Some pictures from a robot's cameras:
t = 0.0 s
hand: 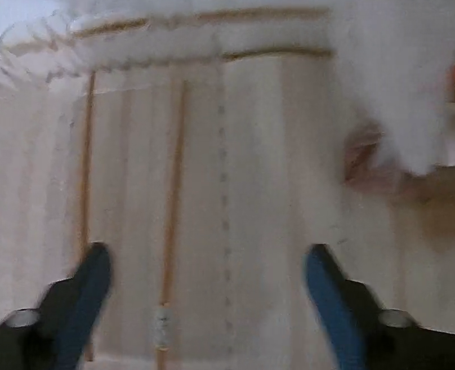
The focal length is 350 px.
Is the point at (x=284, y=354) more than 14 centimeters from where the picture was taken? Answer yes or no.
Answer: yes
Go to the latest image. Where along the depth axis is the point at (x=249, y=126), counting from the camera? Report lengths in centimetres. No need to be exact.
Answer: 27
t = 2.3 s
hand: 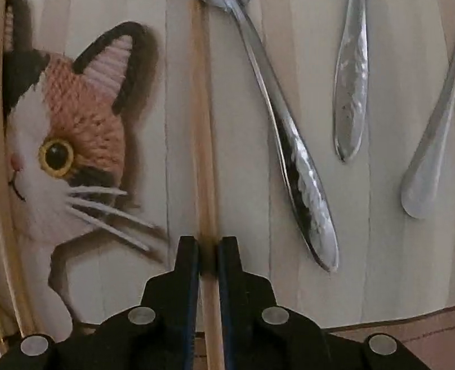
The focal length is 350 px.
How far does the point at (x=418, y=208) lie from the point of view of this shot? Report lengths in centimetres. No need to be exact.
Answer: 13
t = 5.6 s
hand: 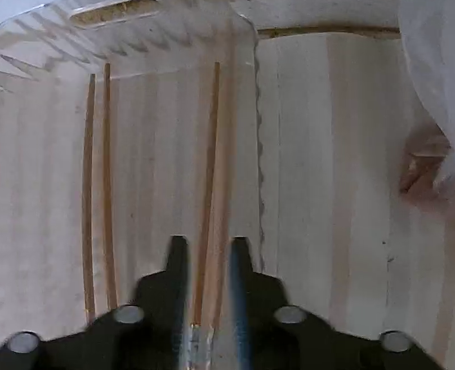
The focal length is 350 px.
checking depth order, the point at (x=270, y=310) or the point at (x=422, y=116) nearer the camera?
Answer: point at (x=270, y=310)
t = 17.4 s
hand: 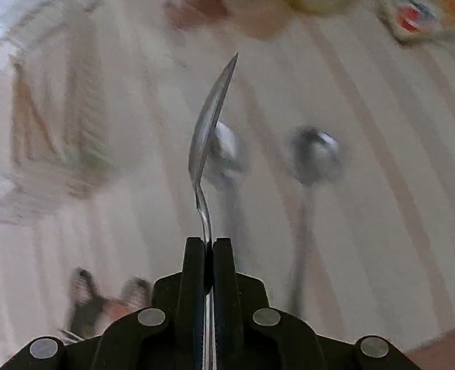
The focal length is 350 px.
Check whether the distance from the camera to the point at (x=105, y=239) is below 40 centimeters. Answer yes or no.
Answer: yes
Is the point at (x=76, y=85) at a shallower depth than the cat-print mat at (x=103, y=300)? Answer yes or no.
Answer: no
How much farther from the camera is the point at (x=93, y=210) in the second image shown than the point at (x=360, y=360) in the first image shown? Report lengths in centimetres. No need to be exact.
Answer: 6
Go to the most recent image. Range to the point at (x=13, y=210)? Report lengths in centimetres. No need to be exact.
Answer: 28
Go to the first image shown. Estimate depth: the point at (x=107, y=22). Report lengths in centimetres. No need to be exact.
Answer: 25
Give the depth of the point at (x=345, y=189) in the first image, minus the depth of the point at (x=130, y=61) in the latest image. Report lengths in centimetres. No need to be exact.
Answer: -9
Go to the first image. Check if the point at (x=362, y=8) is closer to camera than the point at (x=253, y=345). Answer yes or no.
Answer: yes
